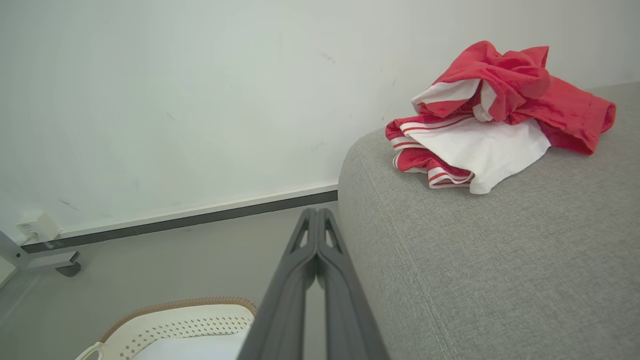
| the point at (174, 340) farther than the point at (532, 293) by | 312mm |
| the point at (424, 126) distance from viewpoint | 284mm |
| the point at (461, 142) depth value | 253mm |
| farther from camera (the point at (537, 220) vs the point at (504, 155)) | the point at (504, 155) |
| the point at (575, 26) camera distance | 557mm |
| distance between the point at (504, 155) and the point at (575, 26) | 682mm |
